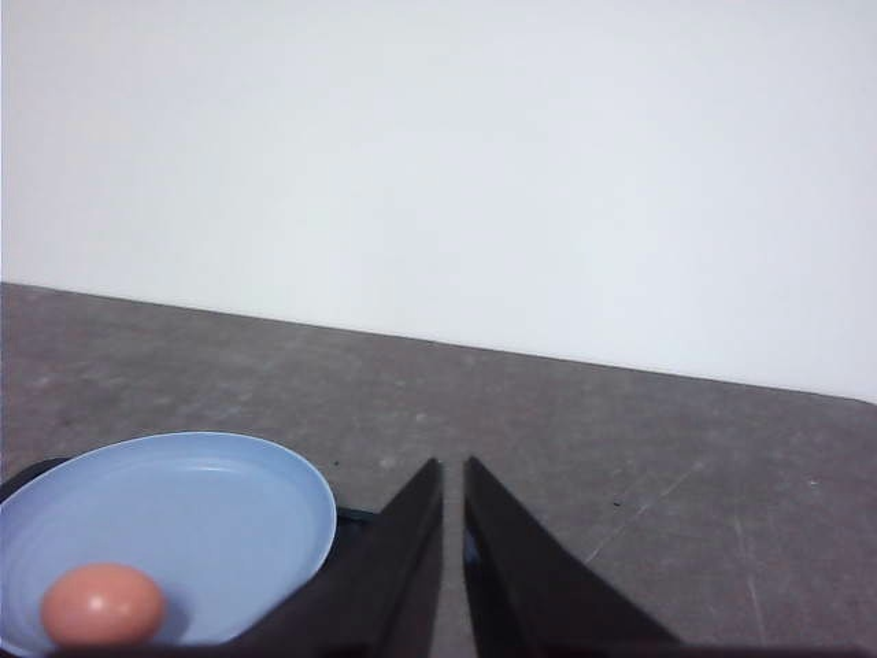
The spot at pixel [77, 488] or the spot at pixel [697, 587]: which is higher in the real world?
the spot at pixel [77, 488]
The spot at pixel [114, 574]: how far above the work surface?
0.044 m
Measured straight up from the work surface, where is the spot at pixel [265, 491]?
0.016 m
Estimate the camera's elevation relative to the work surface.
0.289 m
